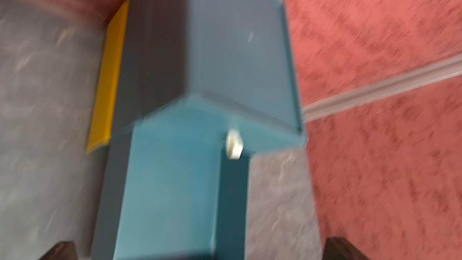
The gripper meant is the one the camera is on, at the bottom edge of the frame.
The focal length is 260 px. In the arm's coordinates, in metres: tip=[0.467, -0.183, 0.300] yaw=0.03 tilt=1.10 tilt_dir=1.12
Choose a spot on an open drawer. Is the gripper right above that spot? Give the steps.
Open drawer: pixel (165, 195)
Spot straight below the gripper: (27, 242)
Offset right in the picture ≈ 0.133 m
Offset up in the picture ≈ 0.050 m
Picture right, in the arm's axes = (cos(yaw), sin(yaw)) = (cos(0.03), sin(0.03)) = (1.000, 0.030)
Picture up, in the arm's axes = (-sin(yaw), cos(yaw)) = (-0.030, 1.000)
Move = offset right × picture right + offset up × picture up = 0.133 × (1.000, 0.030) + 0.050 × (-0.030, 1.000) = (0.132, 0.054) m
New position = tip + move = (0.467, -0.183) + (0.132, 0.054) = (0.599, -0.129) m
Length of the move = √(0.132² + 0.054²) = 0.143 m
Lined up (within 0.02 m)? 0.143 ≥ 0.02, so no
